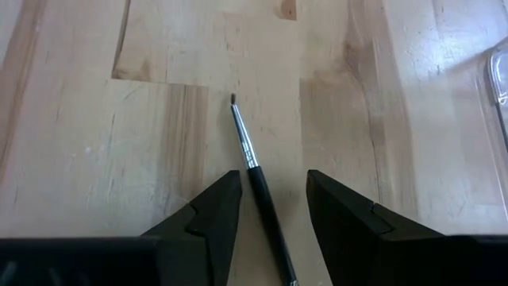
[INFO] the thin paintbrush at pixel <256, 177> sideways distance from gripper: left by 0.9 centimeters
